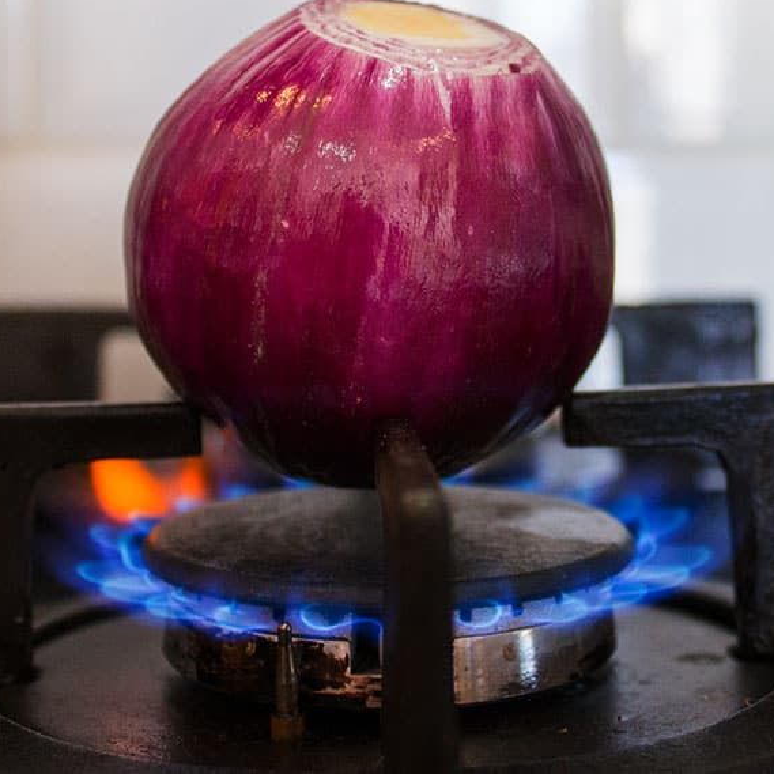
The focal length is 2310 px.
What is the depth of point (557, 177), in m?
0.352
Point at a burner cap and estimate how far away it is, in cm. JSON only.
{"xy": [354, 546], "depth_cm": 36.4}
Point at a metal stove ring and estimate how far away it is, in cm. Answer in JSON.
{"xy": [359, 660], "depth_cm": 34.7}
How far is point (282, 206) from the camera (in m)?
0.340
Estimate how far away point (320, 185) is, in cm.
33.9
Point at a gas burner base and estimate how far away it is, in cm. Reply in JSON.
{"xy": [531, 732], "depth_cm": 34.4}
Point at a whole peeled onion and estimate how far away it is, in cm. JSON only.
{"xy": [372, 238], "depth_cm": 33.7}
